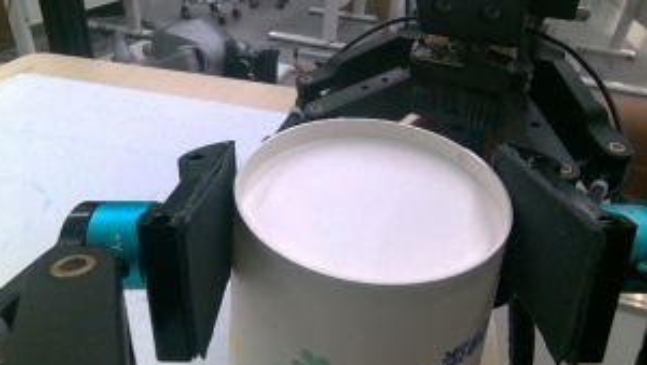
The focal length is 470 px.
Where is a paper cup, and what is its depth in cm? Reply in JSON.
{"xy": [374, 223], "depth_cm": 8.7}
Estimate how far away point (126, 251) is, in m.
0.077
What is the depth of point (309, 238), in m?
0.083
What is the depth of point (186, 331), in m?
0.076
